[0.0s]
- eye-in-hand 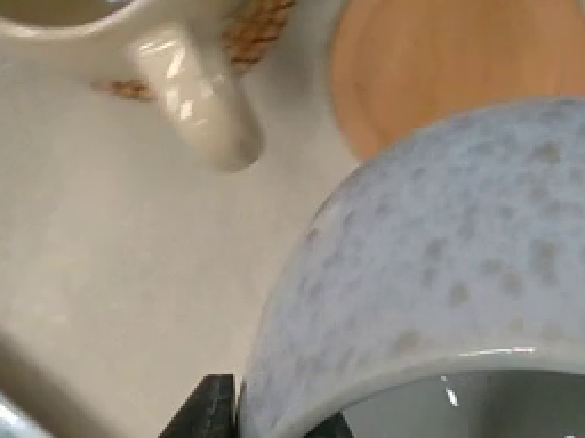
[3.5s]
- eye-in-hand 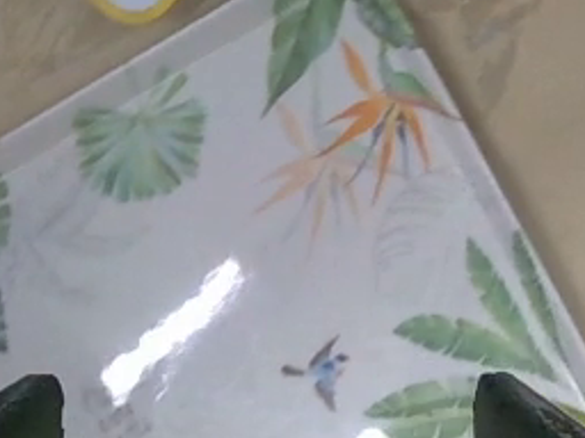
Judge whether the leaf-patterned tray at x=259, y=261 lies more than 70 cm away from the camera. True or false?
False.
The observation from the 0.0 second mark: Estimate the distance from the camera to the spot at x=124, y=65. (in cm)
25.0 cm.
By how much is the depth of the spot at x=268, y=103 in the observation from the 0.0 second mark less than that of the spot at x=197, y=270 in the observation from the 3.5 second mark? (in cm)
11.1 cm.
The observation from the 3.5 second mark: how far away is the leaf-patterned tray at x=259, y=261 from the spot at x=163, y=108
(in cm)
9.2 cm.
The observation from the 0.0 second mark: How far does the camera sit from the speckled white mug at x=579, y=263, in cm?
10.0 cm.
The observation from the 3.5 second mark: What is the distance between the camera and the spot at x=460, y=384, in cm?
39.3 cm.
